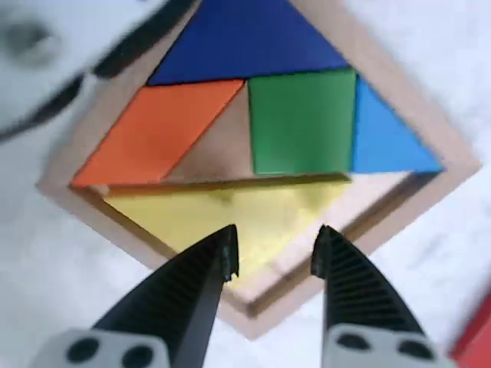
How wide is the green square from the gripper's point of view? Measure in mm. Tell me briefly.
It's about 40mm across.

